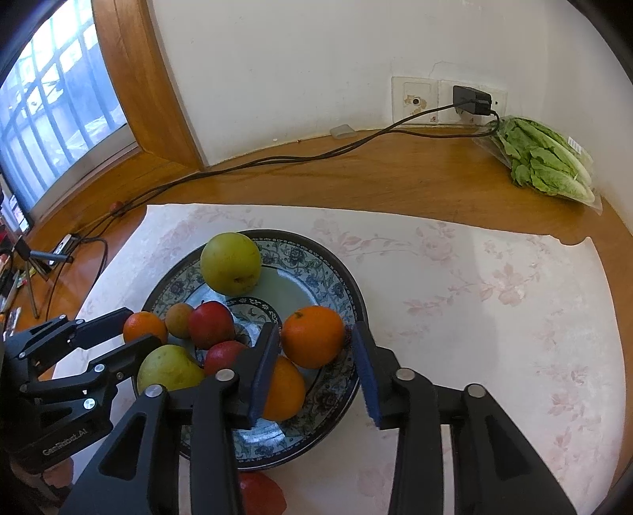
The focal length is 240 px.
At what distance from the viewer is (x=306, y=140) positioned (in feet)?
1.20

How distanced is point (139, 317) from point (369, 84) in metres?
0.42

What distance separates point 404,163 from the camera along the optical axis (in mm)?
283

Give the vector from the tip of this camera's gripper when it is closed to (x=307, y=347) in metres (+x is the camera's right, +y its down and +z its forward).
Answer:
(-0.007, 0.004, -0.011)

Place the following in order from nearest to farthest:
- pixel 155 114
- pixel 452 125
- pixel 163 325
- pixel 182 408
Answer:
pixel 182 408 → pixel 163 325 → pixel 155 114 → pixel 452 125

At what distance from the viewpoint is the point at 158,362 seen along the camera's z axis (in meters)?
0.11

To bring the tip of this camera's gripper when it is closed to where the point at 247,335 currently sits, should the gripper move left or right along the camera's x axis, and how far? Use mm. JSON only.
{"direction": "left", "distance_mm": 50}

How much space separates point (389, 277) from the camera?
0.573ft

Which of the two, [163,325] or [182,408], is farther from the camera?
[163,325]

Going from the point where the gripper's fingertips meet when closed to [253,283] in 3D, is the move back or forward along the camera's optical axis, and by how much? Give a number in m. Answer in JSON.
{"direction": "forward", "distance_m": 0.038}

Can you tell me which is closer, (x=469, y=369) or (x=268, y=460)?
(x=268, y=460)

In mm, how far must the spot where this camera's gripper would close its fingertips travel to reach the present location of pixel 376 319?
45

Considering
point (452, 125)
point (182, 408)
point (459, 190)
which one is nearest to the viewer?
point (182, 408)

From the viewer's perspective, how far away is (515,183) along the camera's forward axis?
0.778 feet

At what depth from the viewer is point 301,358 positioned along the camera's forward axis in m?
0.12

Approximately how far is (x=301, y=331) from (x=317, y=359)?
0.056ft

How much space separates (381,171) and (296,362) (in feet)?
0.80

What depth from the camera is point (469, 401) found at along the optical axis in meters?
0.06

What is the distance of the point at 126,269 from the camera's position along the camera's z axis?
225 millimetres

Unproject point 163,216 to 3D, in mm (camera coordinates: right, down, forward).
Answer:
(-212, -66, 279)

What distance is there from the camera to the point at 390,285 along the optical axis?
0.559 ft

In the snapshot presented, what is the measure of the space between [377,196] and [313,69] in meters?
0.23

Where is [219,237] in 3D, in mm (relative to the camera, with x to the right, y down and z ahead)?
(-69, -19, 157)

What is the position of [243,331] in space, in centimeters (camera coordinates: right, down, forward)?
(-5.2, 4.5, 15.8)

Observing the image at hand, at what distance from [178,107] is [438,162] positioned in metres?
0.39

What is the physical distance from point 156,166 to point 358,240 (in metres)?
0.37

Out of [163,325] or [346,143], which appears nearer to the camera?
[163,325]
